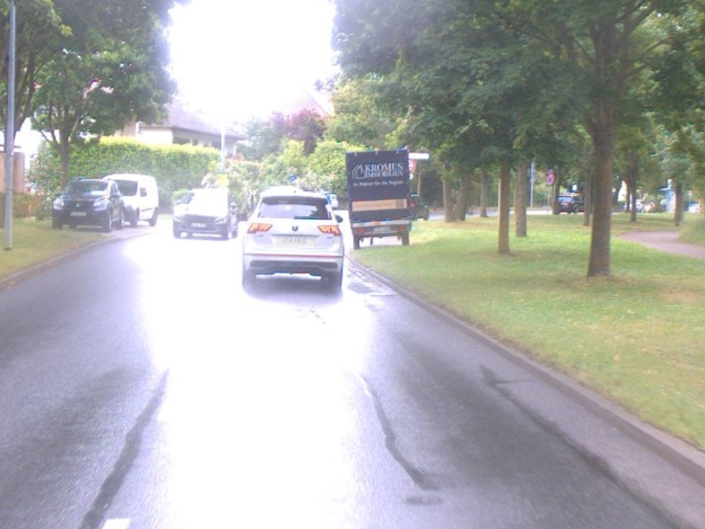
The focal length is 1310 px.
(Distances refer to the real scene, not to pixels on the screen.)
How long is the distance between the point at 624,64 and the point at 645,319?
19.3 feet

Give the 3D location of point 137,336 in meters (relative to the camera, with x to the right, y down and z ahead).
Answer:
(-2.44, 0.78, 14.95)

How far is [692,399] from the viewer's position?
9.20 m

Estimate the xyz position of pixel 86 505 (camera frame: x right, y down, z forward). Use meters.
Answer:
(-1.36, 1.17, 6.77)

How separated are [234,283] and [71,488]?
593 inches

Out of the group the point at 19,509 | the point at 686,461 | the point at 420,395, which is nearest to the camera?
the point at 19,509

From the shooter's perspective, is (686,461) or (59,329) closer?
(686,461)

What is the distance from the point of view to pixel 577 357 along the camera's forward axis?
1183 centimetres

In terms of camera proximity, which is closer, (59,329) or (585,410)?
(585,410)

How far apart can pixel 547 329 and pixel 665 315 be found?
2.48 meters

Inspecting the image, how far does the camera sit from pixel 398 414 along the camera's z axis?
31.4 feet

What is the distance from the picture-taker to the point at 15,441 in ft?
28.1

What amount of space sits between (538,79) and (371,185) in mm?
19358

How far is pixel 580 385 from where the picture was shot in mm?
10502

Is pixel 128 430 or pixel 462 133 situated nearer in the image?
pixel 128 430

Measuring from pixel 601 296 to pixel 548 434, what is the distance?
10203 millimetres

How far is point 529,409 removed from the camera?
9912 mm

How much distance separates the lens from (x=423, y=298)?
20331mm

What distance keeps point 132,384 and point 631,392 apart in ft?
14.1

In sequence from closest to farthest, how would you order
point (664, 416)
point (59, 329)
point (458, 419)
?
point (664, 416) → point (458, 419) → point (59, 329)

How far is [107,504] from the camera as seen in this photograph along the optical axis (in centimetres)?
667

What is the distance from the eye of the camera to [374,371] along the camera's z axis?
12.3 metres

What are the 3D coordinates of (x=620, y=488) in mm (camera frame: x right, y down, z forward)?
(1489, 1179, 7245)
